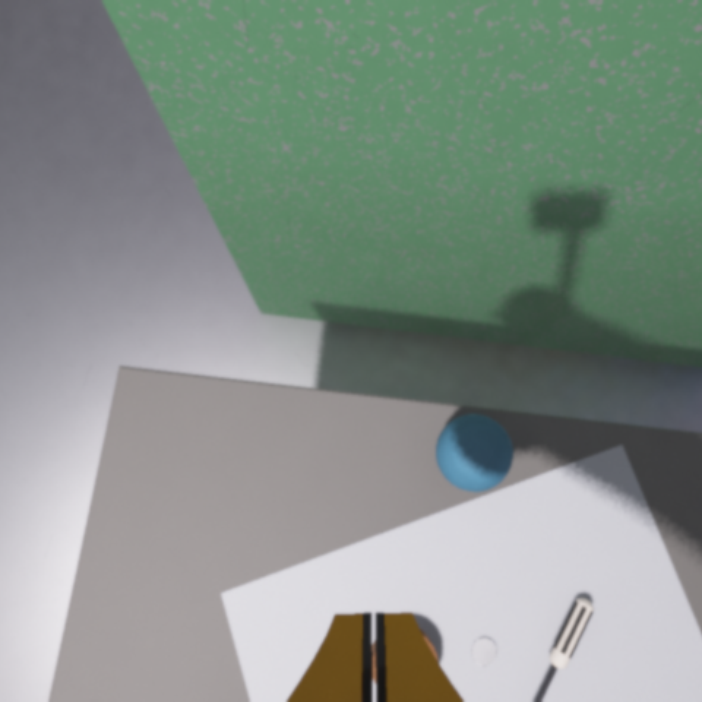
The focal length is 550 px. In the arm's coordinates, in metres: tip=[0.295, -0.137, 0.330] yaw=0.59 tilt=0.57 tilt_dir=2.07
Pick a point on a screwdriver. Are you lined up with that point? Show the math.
Screwdriver: at (568, 641)
Going straight down, the gripper lands at: (350, 522)
Offset right in the image ~ 0.157 m
Offset up in the image ~ -0.085 m
Image right, in the arm's axes = (cos(yaw), sin(yaw)) = (cos(0.59), sin(0.59)) = (0.831, 0.556)
Image up, in the arm's axes = (-sin(yaw), cos(yaw)) = (-0.556, 0.831)
Move = offset right * image right + offset up * image up = 0.157 * (0.831, 0.556) + (-0.085) * (-0.556, 0.831) = (0.178, 0.017) m
New position = tip + move = (0.295, -0.137) + (0.178, 0.017) = (0.473, -0.120) m
Length of the move = sqrt(0.178**2 + 0.017**2) = 0.179 m
Lined up (within 0.02 m)? 0.179 >= 0.02, so no
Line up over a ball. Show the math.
Ball: at (474, 452)
Going straight down, the gripper lands at: (350, 522)
Offset right in the image ~ 0.085 m
Offset up in the image ~ 0.049 m
Image right, in the arm's axes = (cos(yaw), sin(yaw)) = (cos(0.59), sin(0.59)) = (0.831, 0.556)
Image up, in the arm's axes = (-sin(yaw), cos(yaw)) = (-0.556, 0.831)
Move = offset right * image right + offset up * image up = 0.085 * (0.831, 0.556) + 0.049 * (-0.556, 0.831) = (0.043, 0.088) m
New position = tip + move = (0.295, -0.137) + (0.043, 0.088) = (0.338, -0.049) m
Length of the move = sqrt(0.043**2 + 0.088**2) = 0.098 m
Lined up before moving (within 0.02 m)? 0.098 >= 0.02, so no
